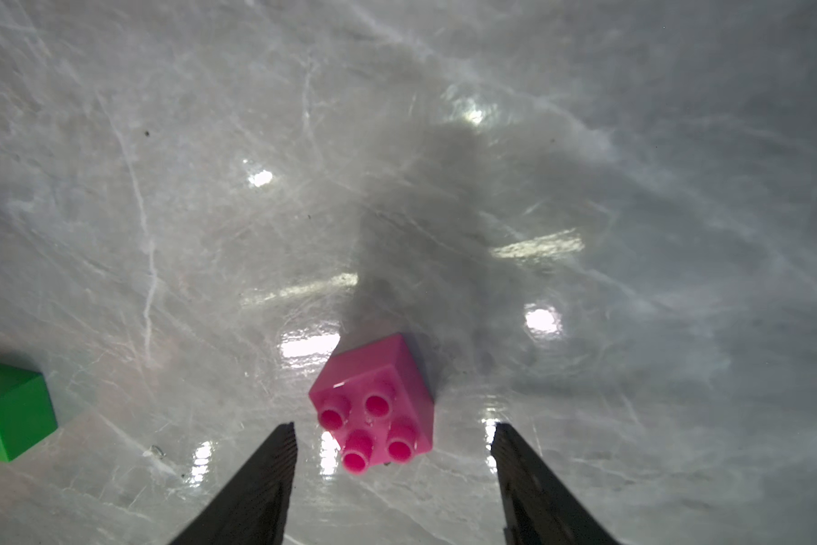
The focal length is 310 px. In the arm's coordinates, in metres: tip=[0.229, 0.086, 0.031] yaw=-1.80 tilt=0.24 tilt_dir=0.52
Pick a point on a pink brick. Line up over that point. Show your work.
Pink brick: pixel (373, 405)
Where the gripper would land: (396, 440)
Offset right in the picture ≈ -0.007 m
Offset up in the picture ≈ 0.012 m
Picture right, in the arm's axes = (cos(yaw), sin(yaw)) = (cos(-1.80), sin(-1.80)) = (-0.227, -0.974)
Picture up, in the arm's axes = (-sin(yaw), cos(yaw)) = (0.974, -0.227)
Move = offset right * picture right + offset up * picture up = -0.007 * (-0.227, -0.974) + 0.012 * (0.974, -0.227) = (0.013, 0.004) m
New position = tip + move = (0.229, 0.086) + (0.013, 0.004) = (0.242, 0.090) m
Distance to move = sqrt(0.013^2 + 0.004^2) = 0.014 m
Already lined up (within 0.02 m)? 0.014 < 0.02, so yes
